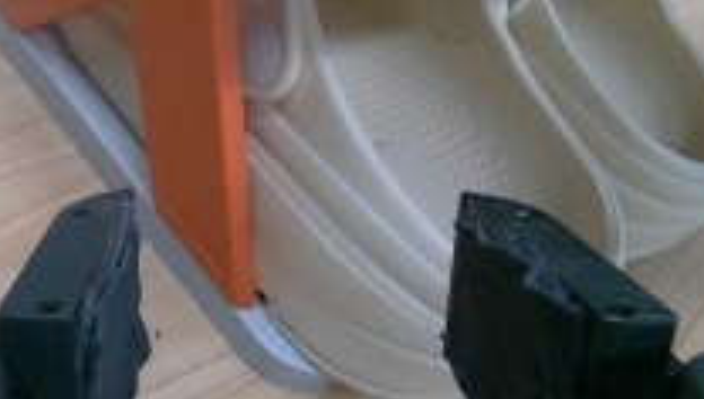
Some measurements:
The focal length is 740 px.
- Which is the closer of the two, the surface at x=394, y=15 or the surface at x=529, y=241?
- The surface at x=529, y=241.
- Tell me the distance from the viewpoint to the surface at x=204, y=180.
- ~0.181 metres.
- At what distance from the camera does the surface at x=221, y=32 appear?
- ~0.161 metres.
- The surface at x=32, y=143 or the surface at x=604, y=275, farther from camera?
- The surface at x=32, y=143.
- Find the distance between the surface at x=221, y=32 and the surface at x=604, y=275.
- ~0.103 metres.
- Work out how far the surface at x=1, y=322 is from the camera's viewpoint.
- ~0.070 metres.
